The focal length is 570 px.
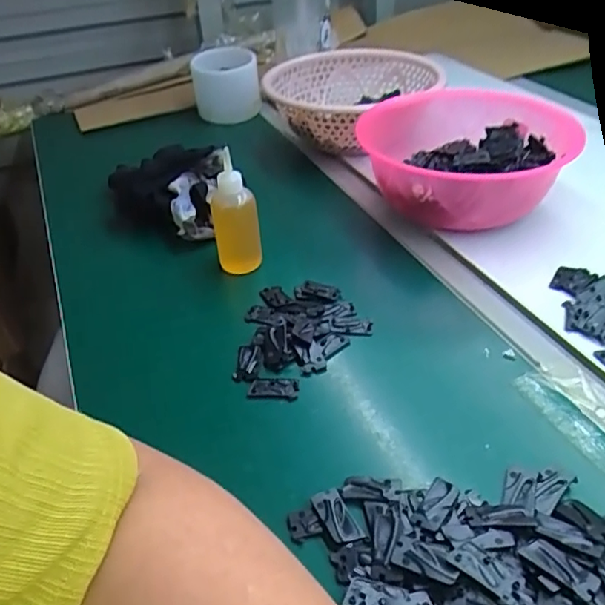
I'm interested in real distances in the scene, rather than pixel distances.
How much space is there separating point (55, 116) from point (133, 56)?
9.18 inches

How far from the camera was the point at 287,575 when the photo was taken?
0.756 ft

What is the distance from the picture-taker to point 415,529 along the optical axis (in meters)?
0.303

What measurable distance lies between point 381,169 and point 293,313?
0.148 meters

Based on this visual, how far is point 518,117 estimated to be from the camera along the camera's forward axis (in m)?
0.547

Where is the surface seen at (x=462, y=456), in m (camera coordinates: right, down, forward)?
(0.095, 0.092, 0.341)

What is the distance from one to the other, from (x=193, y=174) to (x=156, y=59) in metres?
0.491

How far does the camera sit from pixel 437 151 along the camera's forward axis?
56.9 cm

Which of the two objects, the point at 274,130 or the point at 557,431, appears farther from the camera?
the point at 274,130

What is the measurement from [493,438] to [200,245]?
1.020ft

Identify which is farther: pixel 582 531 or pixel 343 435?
pixel 343 435

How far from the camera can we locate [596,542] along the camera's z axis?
11.23 inches

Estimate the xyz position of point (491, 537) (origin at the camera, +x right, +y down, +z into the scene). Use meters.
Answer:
(0.097, 0.121, 0.294)

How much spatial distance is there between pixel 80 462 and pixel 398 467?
190 mm

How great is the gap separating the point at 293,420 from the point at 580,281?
0.817 ft

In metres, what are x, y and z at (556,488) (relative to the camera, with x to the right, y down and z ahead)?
(0.142, 0.104, 0.318)

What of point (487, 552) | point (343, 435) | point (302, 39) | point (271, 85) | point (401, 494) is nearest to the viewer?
point (487, 552)

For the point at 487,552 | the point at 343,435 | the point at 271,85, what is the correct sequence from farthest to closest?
the point at 271,85
the point at 343,435
the point at 487,552

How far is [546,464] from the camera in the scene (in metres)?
0.331

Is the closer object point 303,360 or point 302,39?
point 303,360

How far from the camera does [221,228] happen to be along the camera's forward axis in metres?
0.474

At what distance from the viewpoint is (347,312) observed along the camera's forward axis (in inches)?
17.55

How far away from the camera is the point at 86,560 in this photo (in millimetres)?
213
